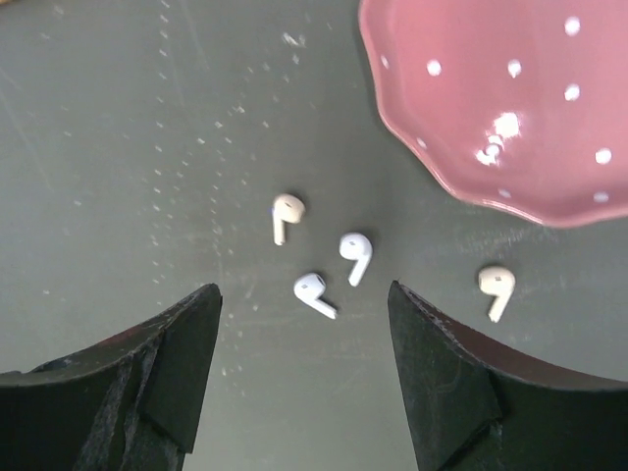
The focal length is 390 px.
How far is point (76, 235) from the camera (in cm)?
27.5
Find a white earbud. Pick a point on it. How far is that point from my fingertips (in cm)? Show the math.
Where the fingertips would meet: at (304, 291), depth ≈ 14.9 cm
White earbud: at (356, 247), depth ≈ 21.8 cm
Forward = object depth − fingertip depth = 21.8 − 14.9 = 6.9 cm
Right of the fingertips ≈ 2.8 cm
Down from the fingertips ≈ -1.5 cm
Distance = √(forward² + right² + down²) = √(6.9² + 2.8² + (-1.5)²) = 7.6 cm
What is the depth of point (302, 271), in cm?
24.1
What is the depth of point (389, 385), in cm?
24.1
